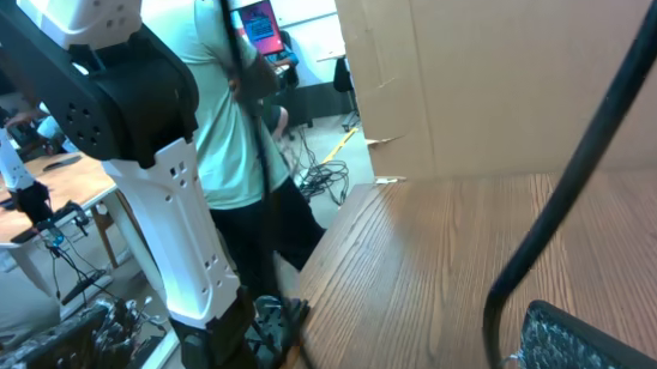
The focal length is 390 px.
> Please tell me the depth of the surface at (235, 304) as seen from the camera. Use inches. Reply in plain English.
The surface at (235, 304) has a depth from the camera of 17.3 in.
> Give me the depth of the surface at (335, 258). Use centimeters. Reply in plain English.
In this image, the depth of the surface at (335, 258) is roughly 72.6 cm.
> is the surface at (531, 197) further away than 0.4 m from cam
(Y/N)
Y
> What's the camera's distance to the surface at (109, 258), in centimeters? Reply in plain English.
The surface at (109, 258) lies at roughly 289.7 cm from the camera.
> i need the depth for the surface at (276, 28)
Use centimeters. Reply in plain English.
In this image, the depth of the surface at (276, 28) is roughly 301.6 cm.
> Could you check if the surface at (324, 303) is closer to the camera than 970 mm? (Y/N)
Y
